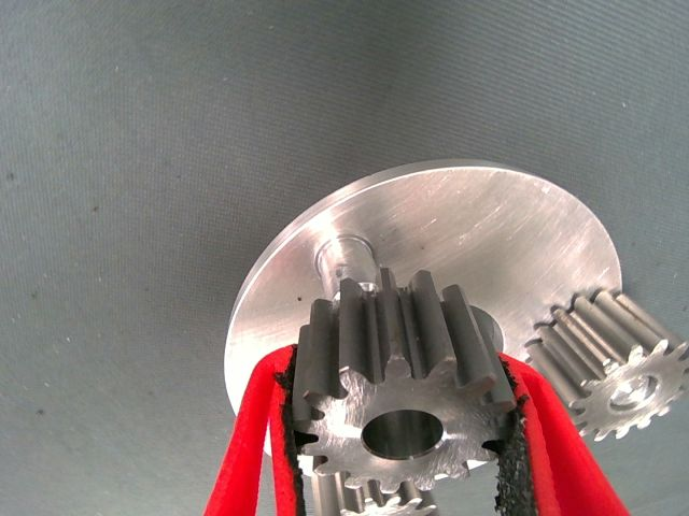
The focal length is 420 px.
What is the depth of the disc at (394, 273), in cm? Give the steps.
Real span ≈ 11.8 cm
Endpoints: (234, 304), (608, 234)
Apparent span = √((608 - 234)² + (304 - 234)²) = 380 px
Distance = focal length × real span / apparent span = 420 × 11.8 / 380 = 13.0 cm
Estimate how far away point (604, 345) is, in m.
0.13
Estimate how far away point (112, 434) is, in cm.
14.2
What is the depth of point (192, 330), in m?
0.13
